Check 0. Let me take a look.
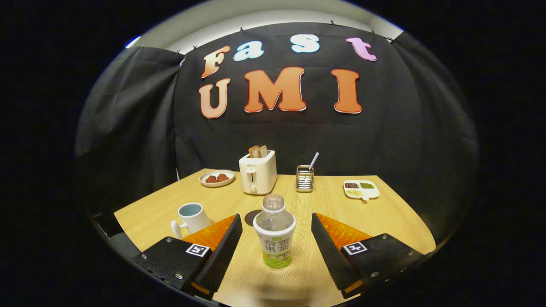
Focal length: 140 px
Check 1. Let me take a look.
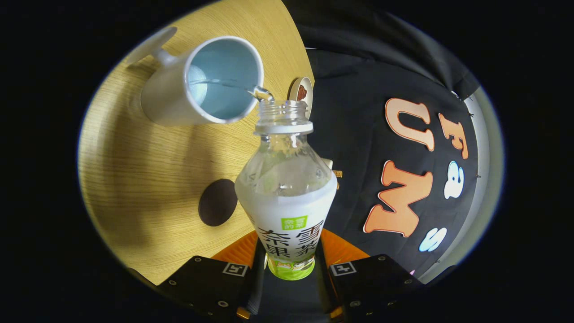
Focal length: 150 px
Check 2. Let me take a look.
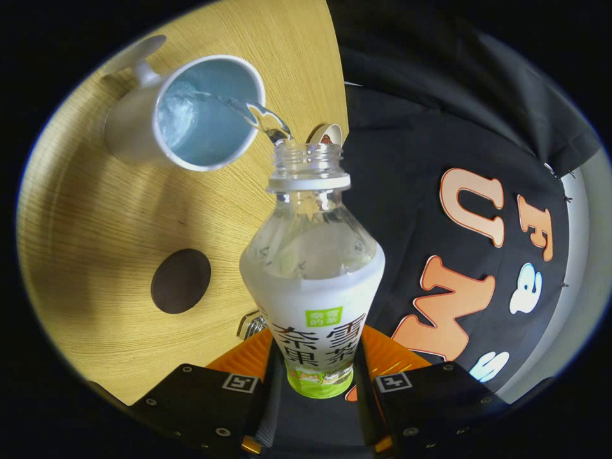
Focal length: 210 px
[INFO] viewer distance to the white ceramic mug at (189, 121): 133 millimeters.
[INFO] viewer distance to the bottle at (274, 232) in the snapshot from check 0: 158 millimeters.
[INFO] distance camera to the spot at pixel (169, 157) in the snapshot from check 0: 903 millimeters.
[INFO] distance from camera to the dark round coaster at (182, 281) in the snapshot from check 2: 218 millimeters.
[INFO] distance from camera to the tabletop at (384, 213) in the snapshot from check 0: 340 millimeters.
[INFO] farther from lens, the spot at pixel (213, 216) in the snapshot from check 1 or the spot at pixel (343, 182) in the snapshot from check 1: The spot at pixel (343, 182) in the snapshot from check 1.
